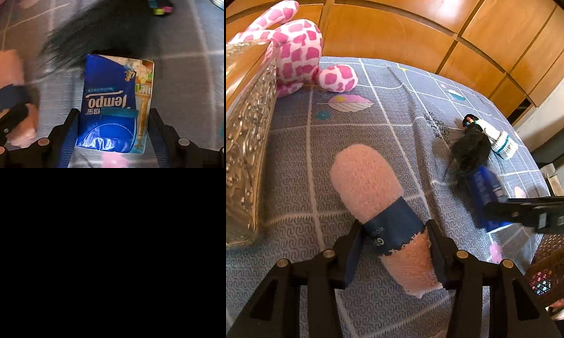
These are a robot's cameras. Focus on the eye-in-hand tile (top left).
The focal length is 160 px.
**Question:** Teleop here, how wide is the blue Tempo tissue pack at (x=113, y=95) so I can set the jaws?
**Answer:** 50 mm

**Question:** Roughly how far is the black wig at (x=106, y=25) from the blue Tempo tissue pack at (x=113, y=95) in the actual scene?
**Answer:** 73 mm

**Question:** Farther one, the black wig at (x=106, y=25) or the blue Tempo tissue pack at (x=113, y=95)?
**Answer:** The black wig

